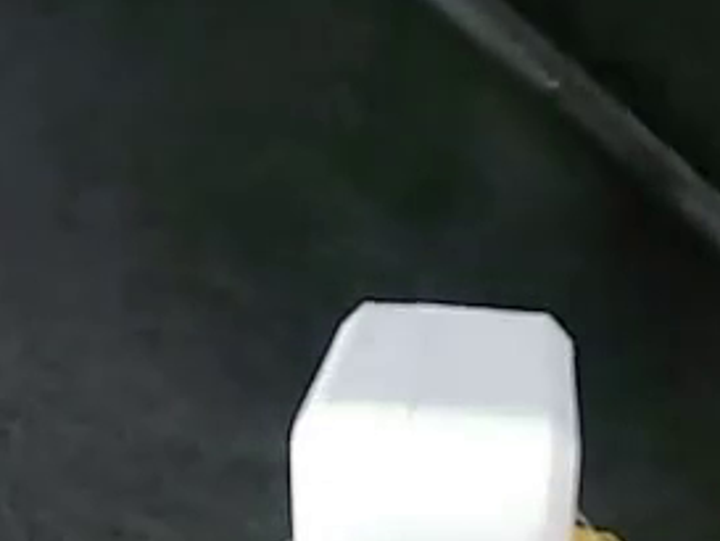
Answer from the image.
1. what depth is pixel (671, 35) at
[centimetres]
Depth: 12.4 centimetres.
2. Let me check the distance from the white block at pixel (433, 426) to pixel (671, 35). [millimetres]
Around 54 millimetres, point to point.
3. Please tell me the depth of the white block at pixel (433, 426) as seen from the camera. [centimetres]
9.5 centimetres.
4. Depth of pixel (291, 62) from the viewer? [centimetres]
Looks like 13.0 centimetres.
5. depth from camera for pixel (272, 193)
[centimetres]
Close to 13.4 centimetres.
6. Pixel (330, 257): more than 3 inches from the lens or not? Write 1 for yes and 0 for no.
1
